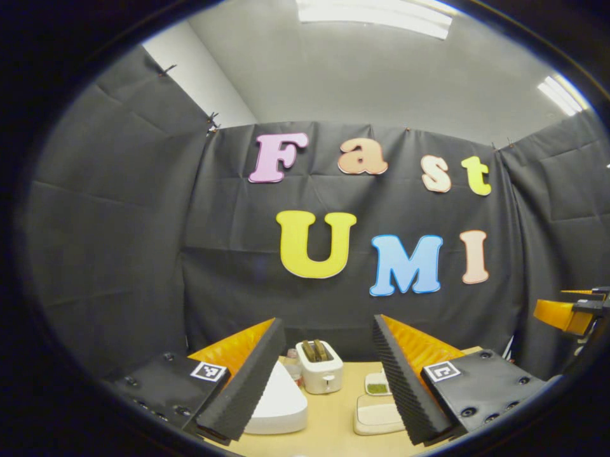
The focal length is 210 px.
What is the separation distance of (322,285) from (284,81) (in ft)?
9.222

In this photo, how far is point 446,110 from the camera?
5.419ft

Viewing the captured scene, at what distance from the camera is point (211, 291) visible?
2.976ft

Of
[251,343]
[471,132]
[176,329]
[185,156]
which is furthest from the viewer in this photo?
[471,132]

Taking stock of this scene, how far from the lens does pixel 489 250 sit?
2.511 ft

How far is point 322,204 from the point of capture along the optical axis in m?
0.958

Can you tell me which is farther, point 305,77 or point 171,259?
point 305,77

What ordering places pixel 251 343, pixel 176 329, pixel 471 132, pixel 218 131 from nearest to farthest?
pixel 251 343, pixel 176 329, pixel 218 131, pixel 471 132

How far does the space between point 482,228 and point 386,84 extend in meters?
2.147

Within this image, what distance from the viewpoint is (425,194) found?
0.894 meters

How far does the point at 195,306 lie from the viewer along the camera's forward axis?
894 mm

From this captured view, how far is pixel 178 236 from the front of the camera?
3.171 ft

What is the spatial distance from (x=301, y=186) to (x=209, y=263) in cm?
64.2

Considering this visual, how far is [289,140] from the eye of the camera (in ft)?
3.547

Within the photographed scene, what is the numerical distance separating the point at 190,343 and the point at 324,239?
103.3cm

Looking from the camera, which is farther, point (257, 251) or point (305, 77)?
point (305, 77)

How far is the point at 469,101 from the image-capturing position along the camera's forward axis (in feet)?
4.330

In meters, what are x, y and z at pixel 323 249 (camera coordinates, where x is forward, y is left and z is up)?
(0.911, -0.081, -0.110)

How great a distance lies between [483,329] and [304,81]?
328.5cm

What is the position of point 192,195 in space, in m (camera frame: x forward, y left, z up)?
(1.045, 0.663, 0.215)

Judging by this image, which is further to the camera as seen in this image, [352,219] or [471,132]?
[471,132]

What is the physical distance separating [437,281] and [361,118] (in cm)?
261.3

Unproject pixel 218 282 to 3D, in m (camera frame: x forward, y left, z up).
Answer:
(0.915, 0.437, -0.301)
